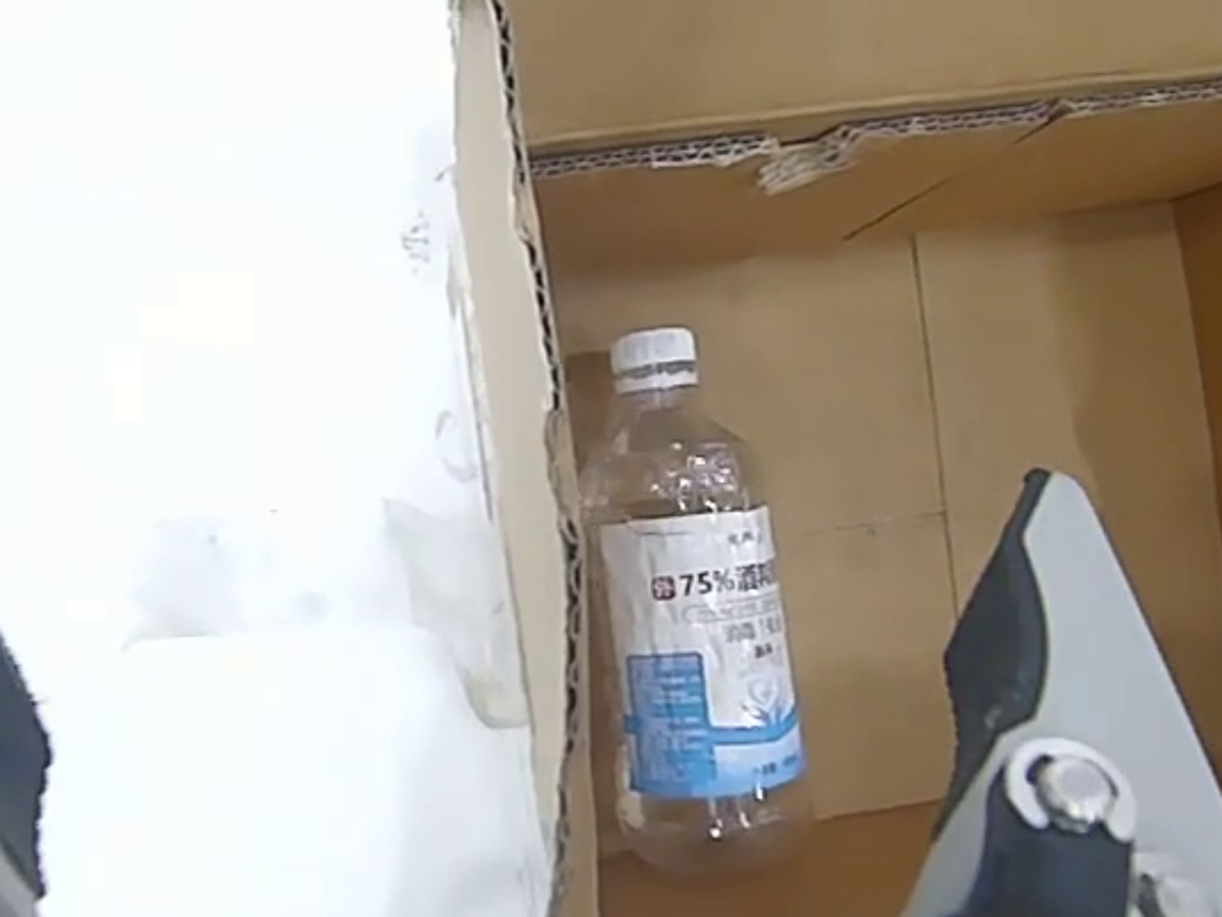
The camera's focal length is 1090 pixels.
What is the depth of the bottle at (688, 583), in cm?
36.8
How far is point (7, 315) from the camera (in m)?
0.411
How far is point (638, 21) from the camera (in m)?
0.240
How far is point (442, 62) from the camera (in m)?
0.422
